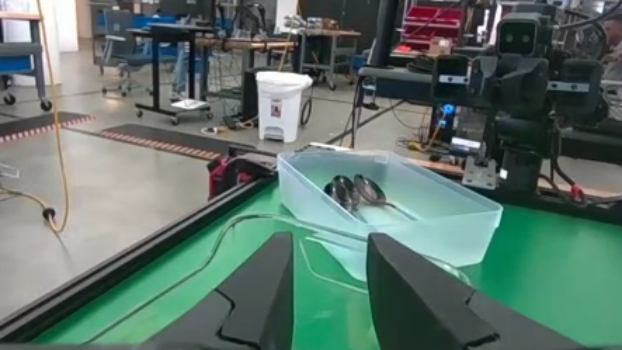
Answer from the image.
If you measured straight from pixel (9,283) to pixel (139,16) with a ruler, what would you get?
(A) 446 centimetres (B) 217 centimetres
A
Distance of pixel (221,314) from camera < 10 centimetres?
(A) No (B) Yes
B
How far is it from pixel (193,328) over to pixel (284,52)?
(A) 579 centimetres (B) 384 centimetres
A
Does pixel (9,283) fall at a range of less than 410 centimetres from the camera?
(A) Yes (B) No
A
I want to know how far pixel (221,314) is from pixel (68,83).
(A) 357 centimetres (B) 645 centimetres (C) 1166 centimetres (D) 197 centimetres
B
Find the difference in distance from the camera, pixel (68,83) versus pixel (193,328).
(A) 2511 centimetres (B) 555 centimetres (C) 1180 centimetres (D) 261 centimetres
B
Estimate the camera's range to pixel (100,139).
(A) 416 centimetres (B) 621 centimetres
A
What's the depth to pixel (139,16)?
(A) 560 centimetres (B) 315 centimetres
A
